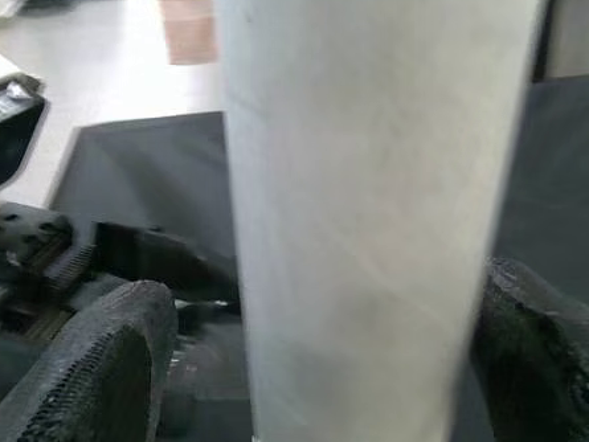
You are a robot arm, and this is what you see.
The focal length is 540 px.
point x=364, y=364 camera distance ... 7 cm
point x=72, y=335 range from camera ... 8 cm
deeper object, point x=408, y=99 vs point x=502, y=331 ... Point x=502, y=331
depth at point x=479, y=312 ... 8 cm
